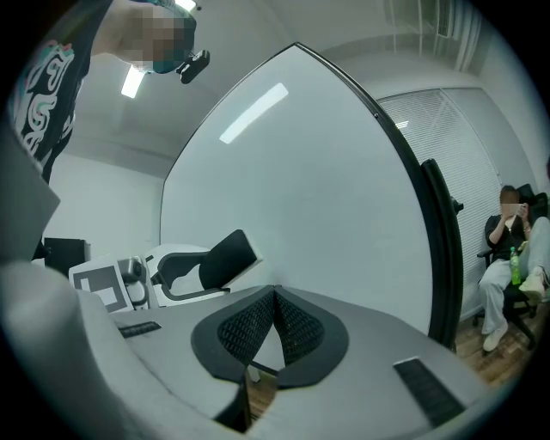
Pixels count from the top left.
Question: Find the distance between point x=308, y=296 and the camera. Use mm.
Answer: 153 millimeters.

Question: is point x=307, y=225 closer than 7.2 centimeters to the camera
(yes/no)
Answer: No.

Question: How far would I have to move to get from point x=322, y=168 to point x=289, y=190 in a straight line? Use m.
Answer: 0.058 meters.

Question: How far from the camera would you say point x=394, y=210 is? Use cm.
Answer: 11.4 centimeters.

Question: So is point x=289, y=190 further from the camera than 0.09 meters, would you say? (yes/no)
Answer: Yes.

